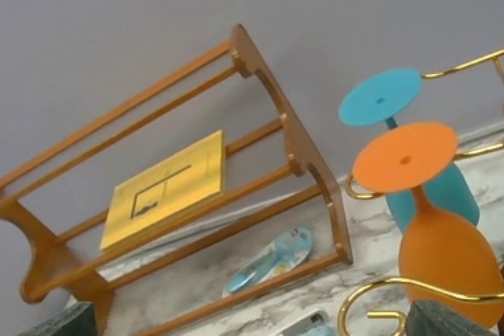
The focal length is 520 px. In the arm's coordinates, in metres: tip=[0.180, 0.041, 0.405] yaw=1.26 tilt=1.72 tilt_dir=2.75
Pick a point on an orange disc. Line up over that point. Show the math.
Orange disc: pixel (408, 156)
Where the gripper would land: below the picture
Gap right in the picture ≈ 0.049 m
Gap up in the picture ≈ 0.216 m
Picture right, in the arm's axes = (cos(yaw), sin(yaw)) = (cos(1.26), sin(1.26)) = (0.306, 0.952)
Picture up, in the arm's axes = (-sin(yaw), cos(yaw)) = (-0.952, 0.306)
Move = gap right · picture right + gap up · picture up = 0.049 · (0.306, 0.952) + 0.216 · (-0.952, 0.306) = (-0.191, 0.113) m
New position = tip + move = (0.180, 0.041) + (-0.191, 0.113) = (-0.011, 0.154) m
Length of the move = √((-0.191)² + 0.113²) = 0.222 m
Already lined up (within 0.02 m)? 0.222 ≥ 0.02, so no
